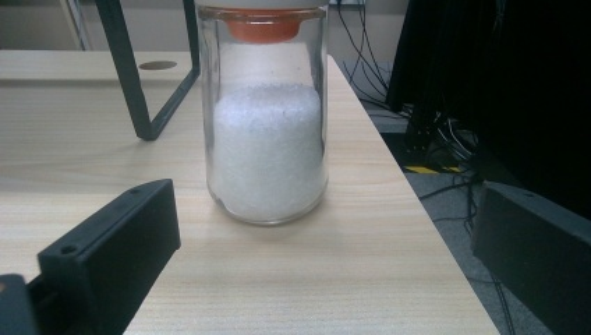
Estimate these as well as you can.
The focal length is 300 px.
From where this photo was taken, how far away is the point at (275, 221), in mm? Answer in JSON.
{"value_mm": 159}
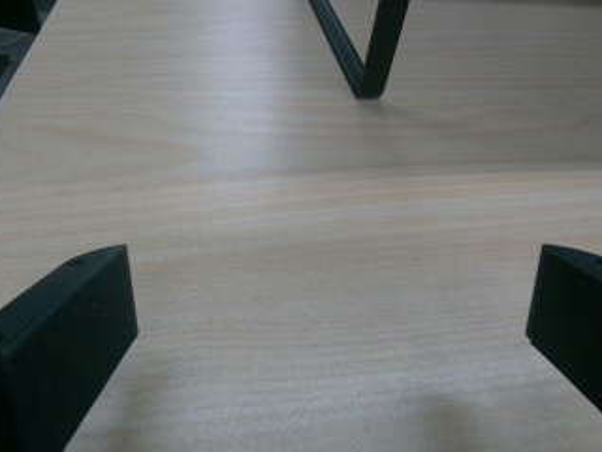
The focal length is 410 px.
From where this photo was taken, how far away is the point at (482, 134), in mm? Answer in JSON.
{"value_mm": 242}
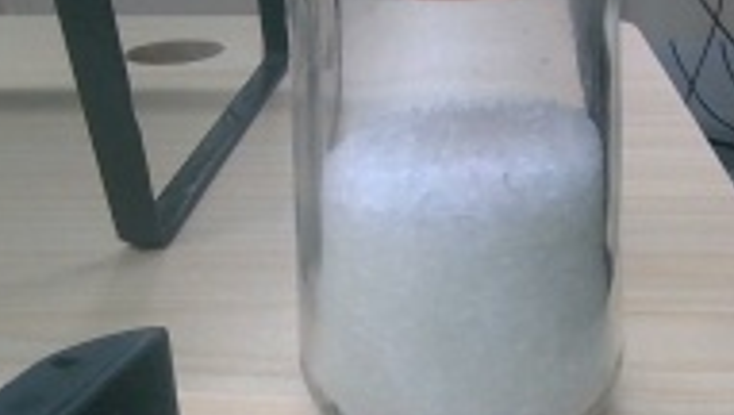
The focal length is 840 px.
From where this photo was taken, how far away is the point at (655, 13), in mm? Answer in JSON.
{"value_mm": 1436}
